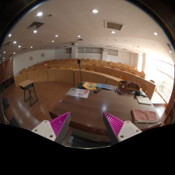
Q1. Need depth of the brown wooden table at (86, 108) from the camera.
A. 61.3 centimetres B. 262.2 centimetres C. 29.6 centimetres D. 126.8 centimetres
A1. A

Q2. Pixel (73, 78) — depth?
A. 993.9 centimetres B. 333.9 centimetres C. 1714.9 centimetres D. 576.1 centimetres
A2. B

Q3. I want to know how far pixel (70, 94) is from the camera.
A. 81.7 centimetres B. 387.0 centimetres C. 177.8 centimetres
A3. A

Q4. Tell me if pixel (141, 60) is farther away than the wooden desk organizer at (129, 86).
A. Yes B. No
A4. A

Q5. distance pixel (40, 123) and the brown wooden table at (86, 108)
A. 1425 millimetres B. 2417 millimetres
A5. A

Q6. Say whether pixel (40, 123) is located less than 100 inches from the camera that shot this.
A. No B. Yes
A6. B

